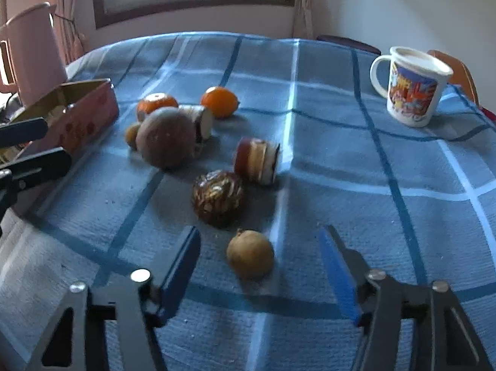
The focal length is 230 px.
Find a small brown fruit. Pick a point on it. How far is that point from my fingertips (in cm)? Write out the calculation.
Where the fingertips would meet: pixel (259, 233), depth ≈ 12.9 cm
Small brown fruit: pixel (251, 255), depth ≈ 11.5 cm
Ahead = object depth - fingertip depth = 11.5 - 12.9 = -1.4 cm
Right of the fingertips ≈ -0.5 cm
Down from the fingertips ≈ 0.8 cm
Straight-line distance = √(ahead² + right² + down²) = √((-1.4)² + (-0.5)² + 0.8²) = 1.7 cm
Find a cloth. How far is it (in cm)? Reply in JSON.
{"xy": [439, 200], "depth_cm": 17.0}
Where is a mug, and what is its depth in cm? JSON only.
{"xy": [419, 78], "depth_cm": 22.3}
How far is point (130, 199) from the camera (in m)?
0.161
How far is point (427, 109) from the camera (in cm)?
25.0
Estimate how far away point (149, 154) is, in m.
0.166
